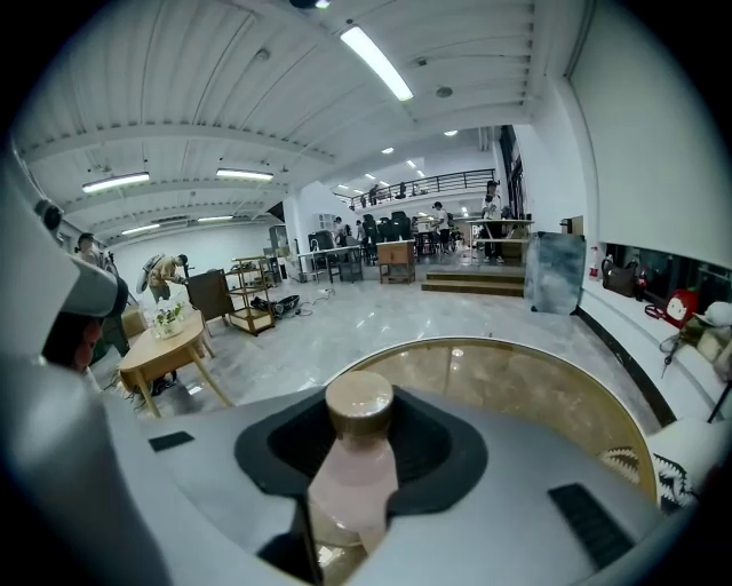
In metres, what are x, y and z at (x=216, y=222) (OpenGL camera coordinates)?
(-4.498, 2.308, -4.002)

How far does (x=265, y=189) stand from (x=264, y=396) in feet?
15.60

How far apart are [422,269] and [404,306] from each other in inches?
54.56

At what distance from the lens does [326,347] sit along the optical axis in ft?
4.27

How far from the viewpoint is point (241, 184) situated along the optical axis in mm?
3067

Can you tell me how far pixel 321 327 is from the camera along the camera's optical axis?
1644mm

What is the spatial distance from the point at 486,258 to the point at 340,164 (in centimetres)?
371.0

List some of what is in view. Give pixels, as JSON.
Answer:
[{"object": "round glass table", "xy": [519, 390]}, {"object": "small container", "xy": [353, 462]}]

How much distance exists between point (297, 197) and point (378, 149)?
2.42 metres

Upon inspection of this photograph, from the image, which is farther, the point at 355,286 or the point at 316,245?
the point at 316,245

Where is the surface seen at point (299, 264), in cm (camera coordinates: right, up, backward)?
(-180.5, 92.1, -443.7)

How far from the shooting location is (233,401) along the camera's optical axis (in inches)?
30.31

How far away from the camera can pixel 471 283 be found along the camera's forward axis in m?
2.24

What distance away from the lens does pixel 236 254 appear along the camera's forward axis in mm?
4591

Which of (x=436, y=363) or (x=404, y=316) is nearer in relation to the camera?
(x=436, y=363)

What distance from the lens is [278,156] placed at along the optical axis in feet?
8.55

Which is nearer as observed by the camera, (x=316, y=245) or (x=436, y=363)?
(x=436, y=363)

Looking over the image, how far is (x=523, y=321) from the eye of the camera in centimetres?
122.3
